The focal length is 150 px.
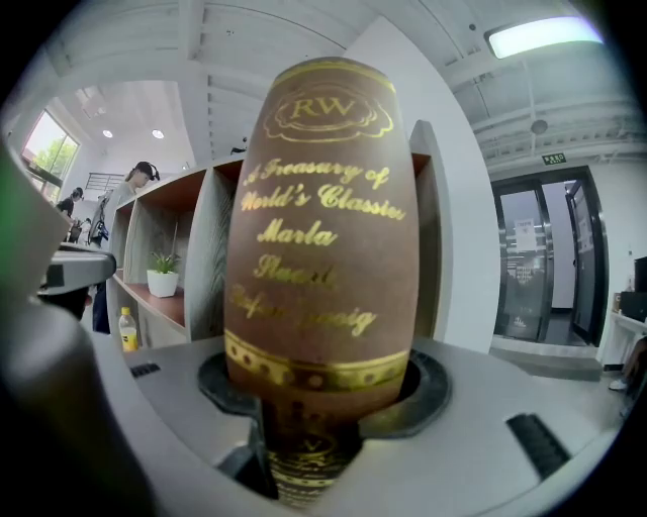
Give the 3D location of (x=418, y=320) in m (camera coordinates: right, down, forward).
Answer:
(0.084, 0.059, 0.118)

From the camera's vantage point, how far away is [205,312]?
0.519ft

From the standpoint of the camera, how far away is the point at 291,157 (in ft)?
0.171

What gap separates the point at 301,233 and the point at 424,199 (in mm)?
139

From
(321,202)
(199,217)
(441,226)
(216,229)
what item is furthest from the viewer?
(216,229)

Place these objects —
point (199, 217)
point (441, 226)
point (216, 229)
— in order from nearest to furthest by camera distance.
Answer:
1. point (441, 226)
2. point (199, 217)
3. point (216, 229)

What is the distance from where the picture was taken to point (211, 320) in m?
0.166

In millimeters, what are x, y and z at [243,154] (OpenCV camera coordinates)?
(-94, -117, 147)

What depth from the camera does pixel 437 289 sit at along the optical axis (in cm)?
10.3

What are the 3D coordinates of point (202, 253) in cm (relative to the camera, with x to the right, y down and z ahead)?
(-14.6, -0.1, 15.5)

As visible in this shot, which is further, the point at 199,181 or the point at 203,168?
the point at 199,181

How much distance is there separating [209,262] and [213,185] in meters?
0.097

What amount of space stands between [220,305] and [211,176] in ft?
0.564

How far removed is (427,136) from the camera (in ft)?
0.374

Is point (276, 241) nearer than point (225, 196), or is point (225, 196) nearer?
point (276, 241)

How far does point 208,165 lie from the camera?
0.155m

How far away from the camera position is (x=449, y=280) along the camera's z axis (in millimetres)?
100

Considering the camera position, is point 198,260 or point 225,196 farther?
point 225,196

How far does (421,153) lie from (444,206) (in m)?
0.055

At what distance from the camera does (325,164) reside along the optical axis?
0.050 m

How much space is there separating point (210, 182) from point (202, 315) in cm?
16.6

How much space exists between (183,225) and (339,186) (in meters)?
0.466

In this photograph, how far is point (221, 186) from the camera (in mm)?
169
